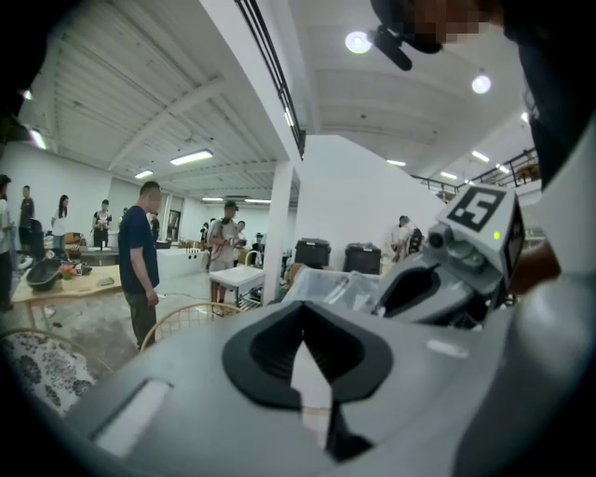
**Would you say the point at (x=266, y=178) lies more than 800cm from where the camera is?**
No

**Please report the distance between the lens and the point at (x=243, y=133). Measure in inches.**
76.4in

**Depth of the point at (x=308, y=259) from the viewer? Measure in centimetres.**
227.0cm

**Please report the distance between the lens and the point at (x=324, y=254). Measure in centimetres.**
227.9cm

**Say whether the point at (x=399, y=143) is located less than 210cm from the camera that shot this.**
No

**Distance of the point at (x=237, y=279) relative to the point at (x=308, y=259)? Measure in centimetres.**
114.0cm

